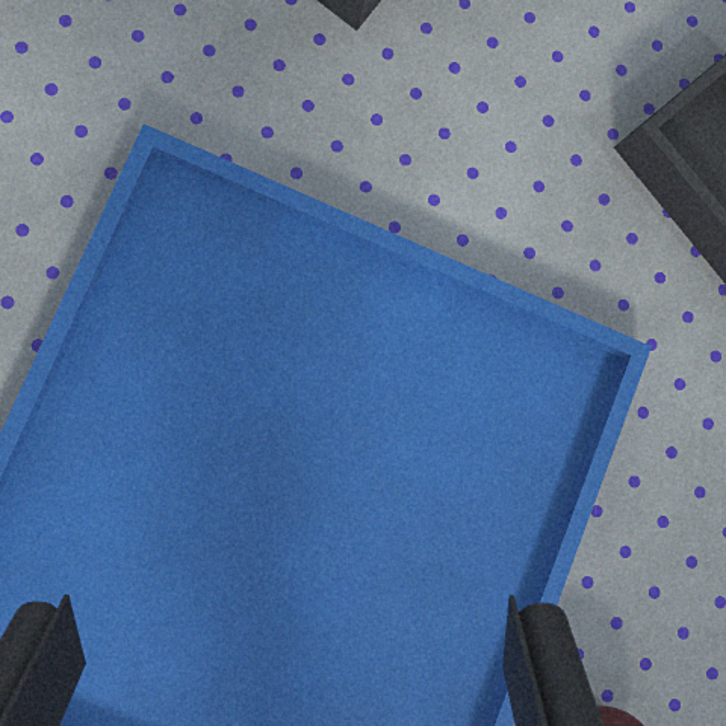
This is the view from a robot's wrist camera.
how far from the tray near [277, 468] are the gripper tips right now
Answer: 18.6 centimetres.
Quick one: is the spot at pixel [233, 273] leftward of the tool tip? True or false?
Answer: True.
